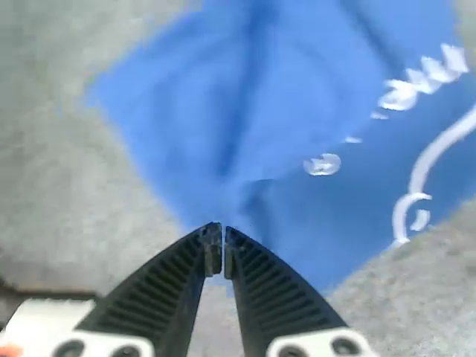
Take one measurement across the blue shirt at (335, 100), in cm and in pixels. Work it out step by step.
Physical size ≈ 18.0 cm
Edges: (175, 213), (455, 17)
Size in pixels = √((455 − 175)² + (213 − 17)²) = 342 px
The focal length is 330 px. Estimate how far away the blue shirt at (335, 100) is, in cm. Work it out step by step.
Distance = focal length × physical size / size in pixels = 330 × 18.0 / 342 = 17.4 cm
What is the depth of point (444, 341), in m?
0.26
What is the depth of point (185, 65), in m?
0.17
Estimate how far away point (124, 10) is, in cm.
16.0
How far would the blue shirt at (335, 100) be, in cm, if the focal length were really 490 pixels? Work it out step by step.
Distance = focal length × physical size / size in pixels = 490 × 18.0 / 342 = 25.8 cm
